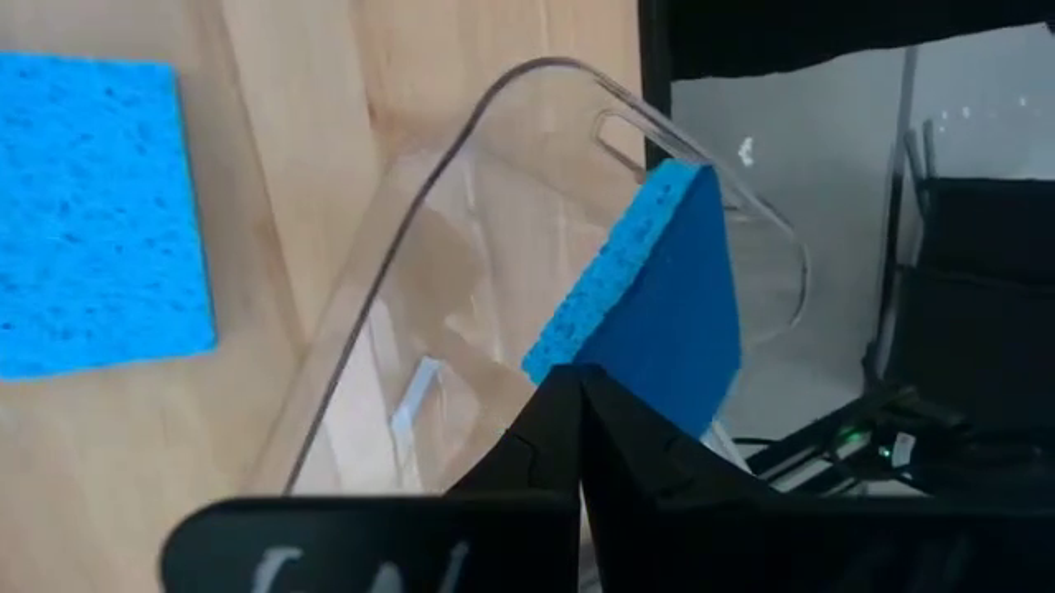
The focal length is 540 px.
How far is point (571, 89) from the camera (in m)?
0.272
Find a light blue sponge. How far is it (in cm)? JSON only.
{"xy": [91, 214], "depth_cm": 17.7}
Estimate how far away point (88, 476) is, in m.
0.206
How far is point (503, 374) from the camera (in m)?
0.287
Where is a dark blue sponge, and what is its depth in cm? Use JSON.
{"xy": [661, 297], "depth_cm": 12.4}
